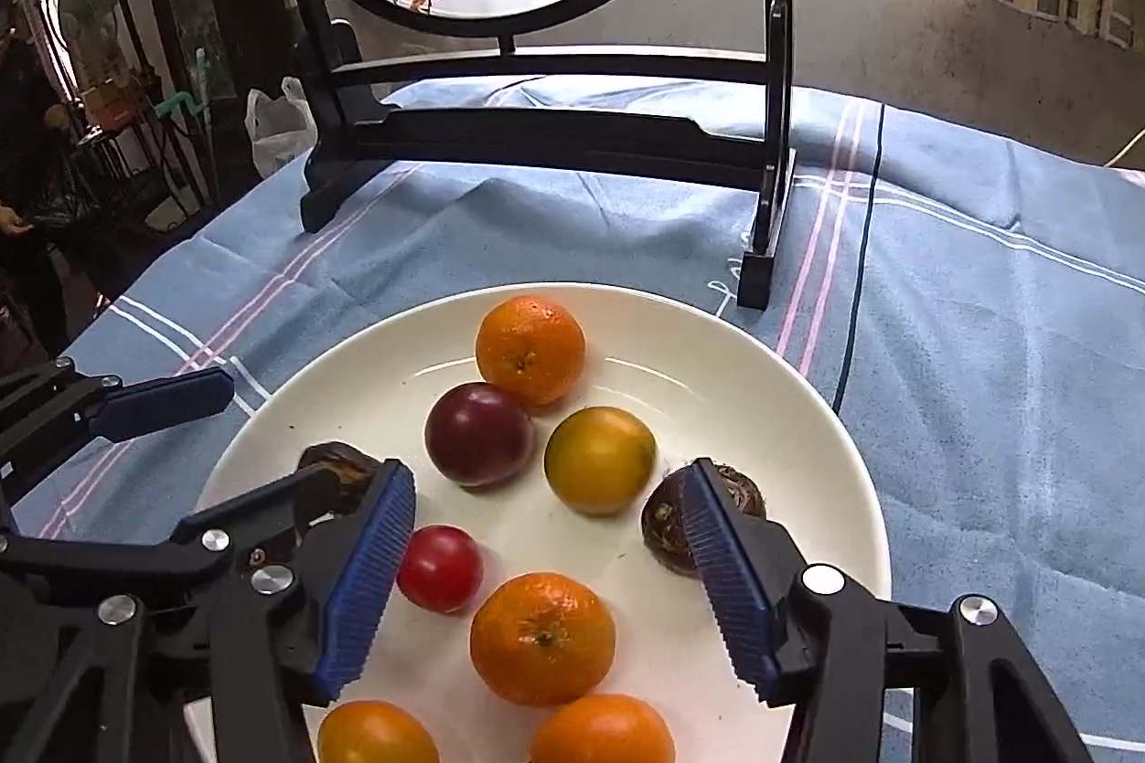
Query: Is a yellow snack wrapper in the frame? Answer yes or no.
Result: no
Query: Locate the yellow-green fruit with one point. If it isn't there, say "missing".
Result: (600, 459)
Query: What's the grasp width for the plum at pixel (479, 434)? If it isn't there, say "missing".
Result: Something like 1.6 inches.
